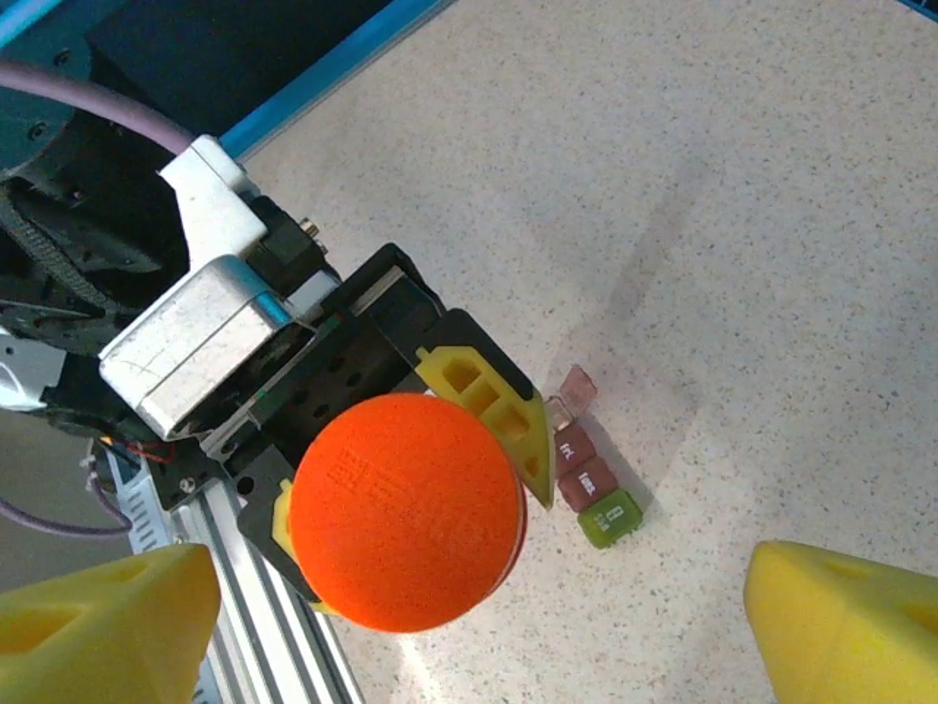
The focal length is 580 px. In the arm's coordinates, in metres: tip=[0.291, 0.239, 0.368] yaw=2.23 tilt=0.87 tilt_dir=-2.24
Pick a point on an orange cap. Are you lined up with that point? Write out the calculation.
Orange cap: at (408, 509)
Spot straight below the gripper: (515, 573)
Offset right in the image ≈ -0.021 m
Offset up in the image ≈ 0.012 m
Image right, in the arm's axes = (cos(yaw), sin(yaw)) = (cos(2.23), sin(2.23)) = (-0.612, 0.790)
Image up, in the arm's axes = (-sin(yaw), cos(yaw)) = (-0.790, -0.612)
Move = offset right × image right + offset up × image up = -0.021 × (-0.612, 0.790) + 0.012 × (-0.790, -0.612) = (0.003, -0.024) m
Target = tip + move = (0.291, 0.239) + (0.003, -0.024) = (0.294, 0.215) m
Distance to move = √(0.003² + (-0.024)²) = 0.024 m
Lined up (within 0.02 m)? 0.024 ≥ 0.02, so no
